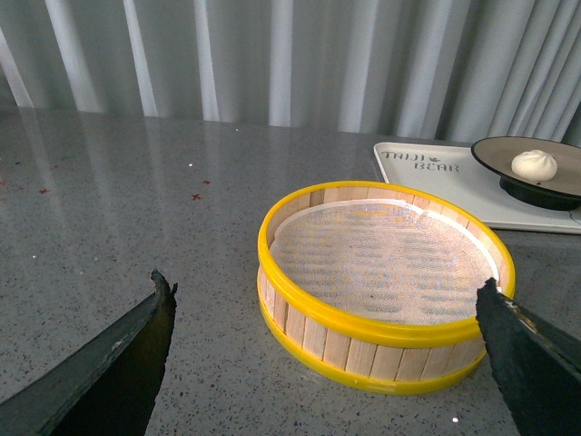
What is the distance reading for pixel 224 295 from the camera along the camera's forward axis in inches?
13.58

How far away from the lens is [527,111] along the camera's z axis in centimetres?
69.5

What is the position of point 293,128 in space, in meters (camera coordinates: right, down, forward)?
(0.008, -0.203, 0.774)

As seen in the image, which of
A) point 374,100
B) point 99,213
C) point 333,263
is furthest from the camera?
point 374,100

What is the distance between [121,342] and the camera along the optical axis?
0.073 metres

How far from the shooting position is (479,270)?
32.8 cm

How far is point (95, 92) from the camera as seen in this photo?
2.512 feet

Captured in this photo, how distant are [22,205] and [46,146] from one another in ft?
0.731

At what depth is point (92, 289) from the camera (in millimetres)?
344

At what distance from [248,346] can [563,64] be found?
75.0cm

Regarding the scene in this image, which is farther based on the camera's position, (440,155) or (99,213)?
(440,155)

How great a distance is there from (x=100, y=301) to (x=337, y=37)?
1.999 ft

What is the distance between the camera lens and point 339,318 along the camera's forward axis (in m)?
0.242

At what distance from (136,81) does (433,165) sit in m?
0.627

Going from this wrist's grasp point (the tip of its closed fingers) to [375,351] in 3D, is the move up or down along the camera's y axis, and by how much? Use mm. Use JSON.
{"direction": "down", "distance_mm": 65}

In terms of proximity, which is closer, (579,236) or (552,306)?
(552,306)

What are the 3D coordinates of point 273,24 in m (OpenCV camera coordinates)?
(-0.030, -0.365, 0.659)

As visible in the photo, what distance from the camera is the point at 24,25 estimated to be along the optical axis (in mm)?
723

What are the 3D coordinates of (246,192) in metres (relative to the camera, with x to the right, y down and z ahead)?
(-0.062, -0.045, 0.520)

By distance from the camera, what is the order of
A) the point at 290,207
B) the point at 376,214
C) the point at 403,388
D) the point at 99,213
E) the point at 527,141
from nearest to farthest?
the point at 403,388, the point at 290,207, the point at 376,214, the point at 99,213, the point at 527,141

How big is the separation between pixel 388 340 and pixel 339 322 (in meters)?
0.033

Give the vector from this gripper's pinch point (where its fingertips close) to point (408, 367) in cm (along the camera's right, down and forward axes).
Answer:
(7.2, 7.7, 14.6)

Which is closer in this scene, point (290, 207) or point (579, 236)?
point (290, 207)

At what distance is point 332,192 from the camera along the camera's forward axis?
404mm

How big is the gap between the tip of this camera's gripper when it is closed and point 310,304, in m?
0.153

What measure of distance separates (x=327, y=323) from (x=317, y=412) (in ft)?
0.215

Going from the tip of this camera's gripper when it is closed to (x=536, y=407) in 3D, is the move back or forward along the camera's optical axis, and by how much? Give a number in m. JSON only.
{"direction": "back", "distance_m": 0.024}
